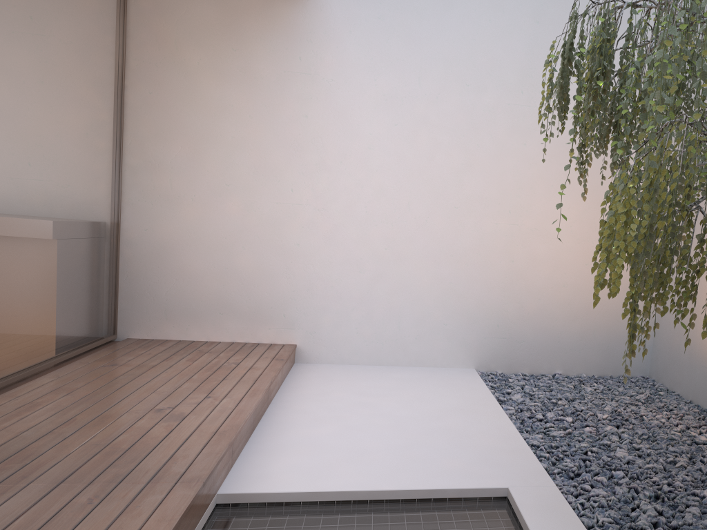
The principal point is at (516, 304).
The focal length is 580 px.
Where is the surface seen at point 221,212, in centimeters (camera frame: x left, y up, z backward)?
(201, 62, -392)

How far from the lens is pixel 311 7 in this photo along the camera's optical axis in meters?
3.89

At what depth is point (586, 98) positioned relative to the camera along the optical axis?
220 centimetres

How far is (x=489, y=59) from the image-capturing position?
4.20 meters

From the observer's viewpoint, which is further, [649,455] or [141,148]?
[141,148]

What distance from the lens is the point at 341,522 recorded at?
6.89 ft

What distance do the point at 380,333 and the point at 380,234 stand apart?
0.72 m

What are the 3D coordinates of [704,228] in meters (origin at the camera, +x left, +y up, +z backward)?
(-0.57, 0.23, -1.76)

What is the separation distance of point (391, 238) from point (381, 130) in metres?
0.76

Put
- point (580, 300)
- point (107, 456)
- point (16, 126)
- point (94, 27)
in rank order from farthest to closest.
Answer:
point (580, 300), point (94, 27), point (16, 126), point (107, 456)

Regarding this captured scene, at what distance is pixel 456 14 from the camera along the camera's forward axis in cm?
411

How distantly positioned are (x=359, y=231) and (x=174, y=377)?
5.13 feet

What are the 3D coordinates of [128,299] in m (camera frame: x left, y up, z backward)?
(2.59, 0.03, -3.86)

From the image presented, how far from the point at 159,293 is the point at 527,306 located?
8.41 feet

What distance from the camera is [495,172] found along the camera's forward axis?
4.32m

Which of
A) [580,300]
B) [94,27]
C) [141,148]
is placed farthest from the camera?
[580,300]

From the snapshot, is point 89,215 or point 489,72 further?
point 489,72

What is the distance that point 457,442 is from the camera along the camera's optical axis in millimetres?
2870

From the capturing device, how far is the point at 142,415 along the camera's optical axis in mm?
2476

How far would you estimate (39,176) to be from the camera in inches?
113

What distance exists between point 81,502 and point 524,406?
7.89 feet

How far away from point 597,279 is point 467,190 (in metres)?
2.83

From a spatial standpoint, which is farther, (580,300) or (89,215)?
(580,300)
